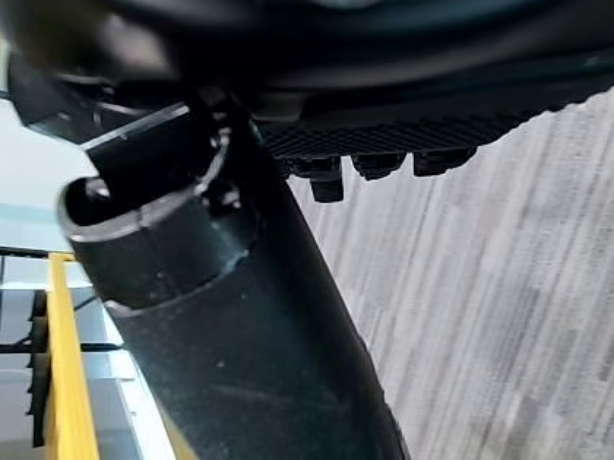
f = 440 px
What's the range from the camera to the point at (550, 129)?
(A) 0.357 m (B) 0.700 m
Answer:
(B) 0.700 m
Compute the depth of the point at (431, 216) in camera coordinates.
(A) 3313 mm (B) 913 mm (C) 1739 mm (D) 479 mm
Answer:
(B) 913 mm
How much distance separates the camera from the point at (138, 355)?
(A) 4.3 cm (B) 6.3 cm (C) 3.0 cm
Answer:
(B) 6.3 cm
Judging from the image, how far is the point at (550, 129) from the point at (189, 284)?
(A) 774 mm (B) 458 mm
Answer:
(A) 774 mm
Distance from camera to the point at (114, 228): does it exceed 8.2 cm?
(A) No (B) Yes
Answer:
(A) No
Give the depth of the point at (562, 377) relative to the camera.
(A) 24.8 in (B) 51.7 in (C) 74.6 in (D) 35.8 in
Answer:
(A) 24.8 in
